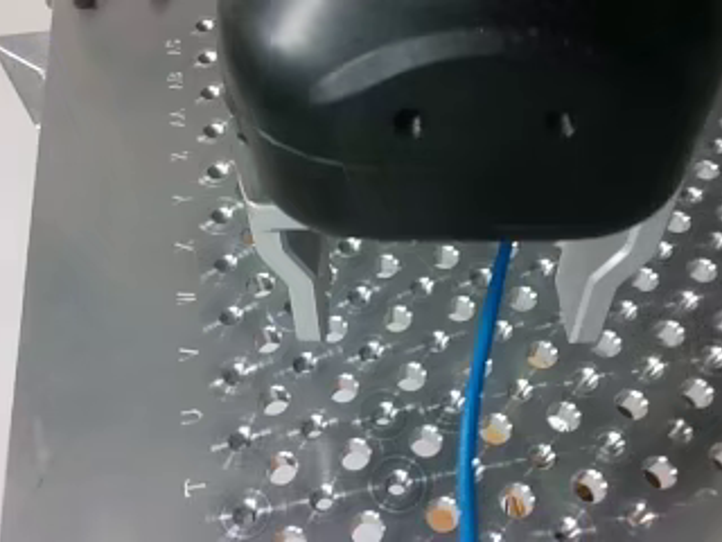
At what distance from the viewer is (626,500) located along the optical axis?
0.18 meters

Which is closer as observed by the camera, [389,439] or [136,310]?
[389,439]

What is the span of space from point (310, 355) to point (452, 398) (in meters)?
0.04

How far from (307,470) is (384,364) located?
0.04 metres

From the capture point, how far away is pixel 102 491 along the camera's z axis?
184 mm

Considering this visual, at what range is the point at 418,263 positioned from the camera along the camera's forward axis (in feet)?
0.73

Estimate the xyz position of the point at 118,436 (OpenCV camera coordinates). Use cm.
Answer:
(-6.7, 4.6, 19.3)

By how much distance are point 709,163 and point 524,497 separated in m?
0.14

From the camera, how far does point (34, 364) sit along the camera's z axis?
0.677 ft

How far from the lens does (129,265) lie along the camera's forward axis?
0.23m

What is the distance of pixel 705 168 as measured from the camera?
245 mm

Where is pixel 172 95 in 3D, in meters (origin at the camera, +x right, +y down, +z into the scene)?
(-0.071, -0.066, 0.268)

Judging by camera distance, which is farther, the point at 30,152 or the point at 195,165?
the point at 30,152

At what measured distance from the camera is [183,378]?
20.2 centimetres

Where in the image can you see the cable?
(477, 382)

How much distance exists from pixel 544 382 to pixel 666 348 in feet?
0.13

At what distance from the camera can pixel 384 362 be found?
203mm
